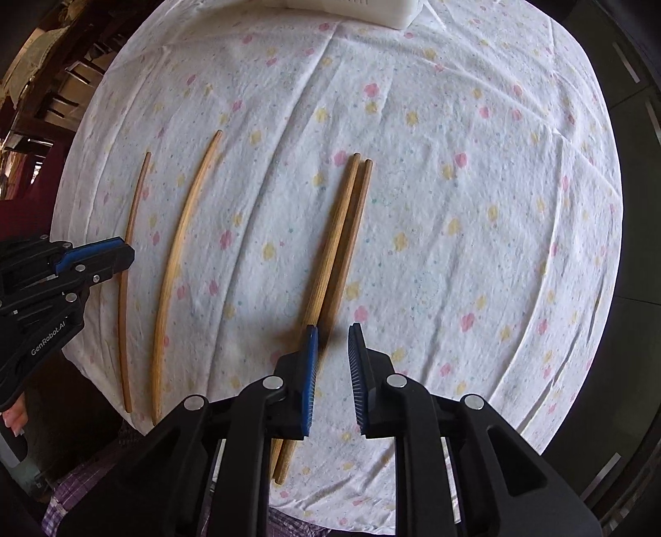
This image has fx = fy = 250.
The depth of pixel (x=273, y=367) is 5.5 in.
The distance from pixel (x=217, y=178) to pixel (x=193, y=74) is 4.3 in.
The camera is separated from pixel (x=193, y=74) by 5.3 in.
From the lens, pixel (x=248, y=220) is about 5.3 in away.
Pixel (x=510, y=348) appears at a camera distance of 4.7 in.
